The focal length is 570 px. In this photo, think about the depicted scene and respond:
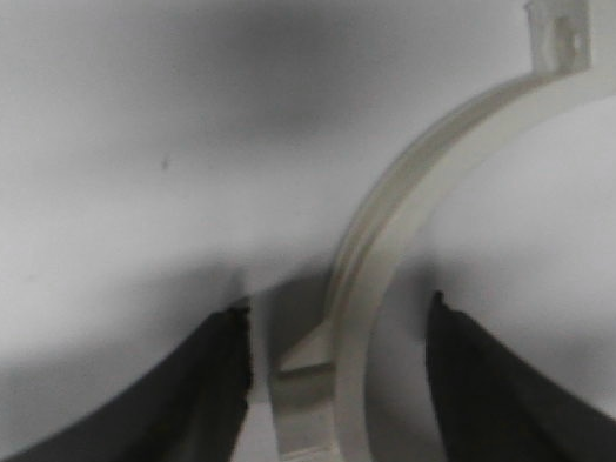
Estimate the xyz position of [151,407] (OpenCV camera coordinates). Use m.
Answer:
(-0.022, 0.025, 0.083)

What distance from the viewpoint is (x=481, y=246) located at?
0.122 m

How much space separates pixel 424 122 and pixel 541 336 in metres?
0.056

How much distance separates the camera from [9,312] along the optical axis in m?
0.111

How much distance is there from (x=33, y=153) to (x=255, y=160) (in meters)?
0.039

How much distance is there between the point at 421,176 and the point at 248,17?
4.3 cm

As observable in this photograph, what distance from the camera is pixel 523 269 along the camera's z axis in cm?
12.5

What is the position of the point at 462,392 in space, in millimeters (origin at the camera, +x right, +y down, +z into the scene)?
(27, 28, 101)

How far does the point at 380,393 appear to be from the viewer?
4.97 inches

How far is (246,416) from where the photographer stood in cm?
12.2

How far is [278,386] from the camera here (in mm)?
111

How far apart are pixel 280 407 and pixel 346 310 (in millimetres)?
23

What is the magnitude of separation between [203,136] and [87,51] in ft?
0.080

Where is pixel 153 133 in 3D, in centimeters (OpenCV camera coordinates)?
(-2.9, -1.8, 10.8)

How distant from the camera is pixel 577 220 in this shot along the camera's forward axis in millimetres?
124

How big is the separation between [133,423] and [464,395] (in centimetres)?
5.4

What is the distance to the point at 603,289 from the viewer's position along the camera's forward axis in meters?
0.129

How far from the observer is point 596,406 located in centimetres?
13.6
